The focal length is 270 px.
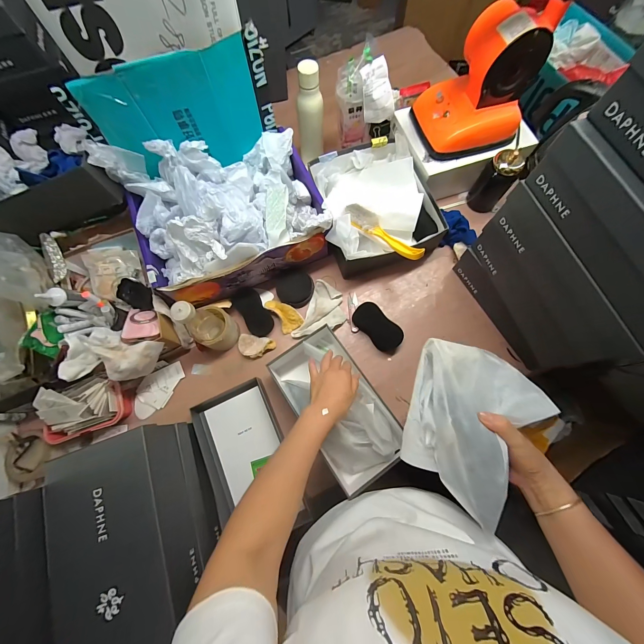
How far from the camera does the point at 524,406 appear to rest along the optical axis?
359mm

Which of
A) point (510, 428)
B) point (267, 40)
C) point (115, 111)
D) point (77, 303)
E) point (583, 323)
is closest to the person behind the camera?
point (510, 428)

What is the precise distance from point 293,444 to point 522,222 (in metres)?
0.516

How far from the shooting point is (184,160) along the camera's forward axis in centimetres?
58.2

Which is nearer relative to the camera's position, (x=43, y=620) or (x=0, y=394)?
(x=43, y=620)

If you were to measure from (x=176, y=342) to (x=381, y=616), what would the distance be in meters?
0.587

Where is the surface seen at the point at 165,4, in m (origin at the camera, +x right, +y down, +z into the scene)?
(-0.237, -0.481, 0.417)

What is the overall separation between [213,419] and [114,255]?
467mm

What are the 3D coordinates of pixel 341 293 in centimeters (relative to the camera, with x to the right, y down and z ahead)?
(4.8, -7.2, 69.3)

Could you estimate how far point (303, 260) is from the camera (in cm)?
68.9

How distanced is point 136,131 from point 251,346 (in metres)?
0.494

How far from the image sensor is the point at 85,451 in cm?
43.4

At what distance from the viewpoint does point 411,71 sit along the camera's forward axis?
90.4 cm

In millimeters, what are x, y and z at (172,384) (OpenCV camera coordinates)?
(-353, 147, 648)

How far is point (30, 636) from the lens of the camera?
344 millimetres

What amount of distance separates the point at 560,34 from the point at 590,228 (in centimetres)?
82.3

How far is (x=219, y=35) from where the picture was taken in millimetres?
466

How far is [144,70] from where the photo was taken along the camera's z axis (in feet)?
1.566

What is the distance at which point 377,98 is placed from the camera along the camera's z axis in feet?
2.072

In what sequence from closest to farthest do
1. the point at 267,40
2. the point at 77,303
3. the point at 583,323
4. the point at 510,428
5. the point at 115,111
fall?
the point at 510,428
the point at 583,323
the point at 115,111
the point at 77,303
the point at 267,40

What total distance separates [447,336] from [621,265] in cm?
34.8

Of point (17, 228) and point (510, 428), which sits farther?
point (17, 228)

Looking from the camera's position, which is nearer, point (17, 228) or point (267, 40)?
point (17, 228)
